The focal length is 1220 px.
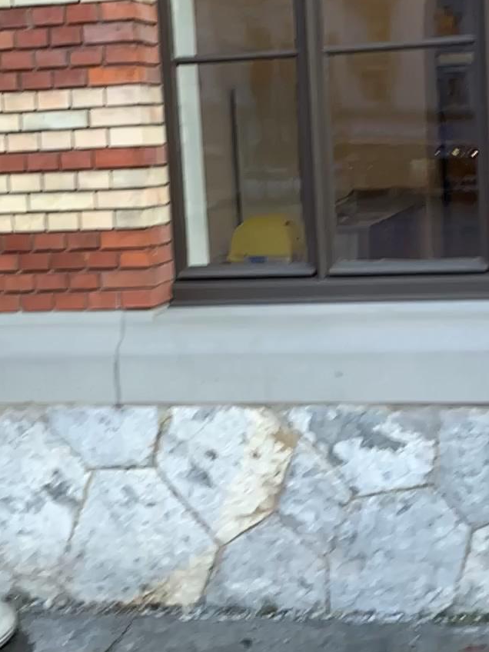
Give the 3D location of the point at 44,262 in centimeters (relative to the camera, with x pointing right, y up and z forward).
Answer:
(-70, 22, 429)

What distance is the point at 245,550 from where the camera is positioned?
4.14 meters

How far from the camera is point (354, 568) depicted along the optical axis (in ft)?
13.3

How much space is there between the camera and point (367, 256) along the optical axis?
13.9ft

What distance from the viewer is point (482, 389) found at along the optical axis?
3857 millimetres

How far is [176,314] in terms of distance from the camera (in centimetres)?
416

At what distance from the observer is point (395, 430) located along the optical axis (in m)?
3.93

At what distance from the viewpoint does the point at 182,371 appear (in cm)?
410

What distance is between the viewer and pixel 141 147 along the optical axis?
4.20 m

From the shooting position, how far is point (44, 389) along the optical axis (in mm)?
4227

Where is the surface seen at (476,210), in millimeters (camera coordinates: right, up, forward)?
(791, 394, 4138)
